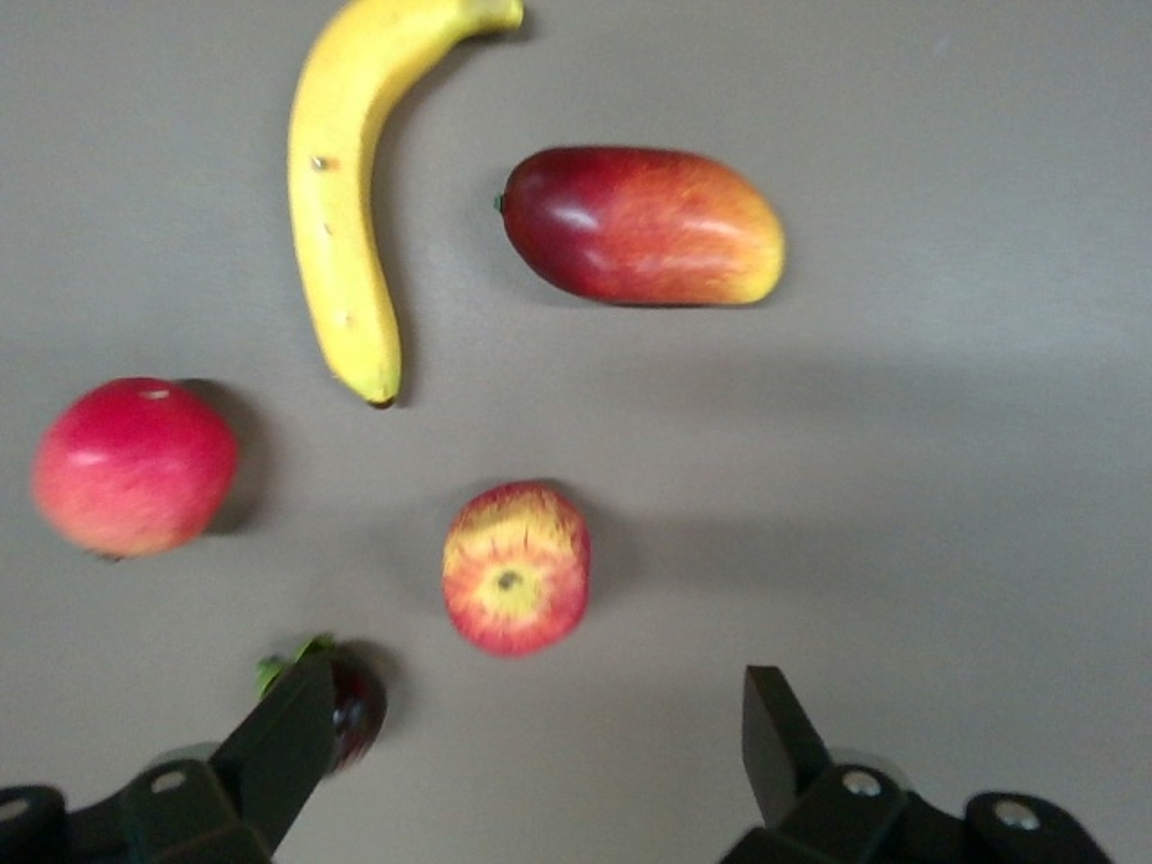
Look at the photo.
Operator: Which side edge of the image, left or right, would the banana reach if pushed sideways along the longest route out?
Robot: Right
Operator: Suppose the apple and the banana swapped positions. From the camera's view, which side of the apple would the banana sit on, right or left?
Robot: Right
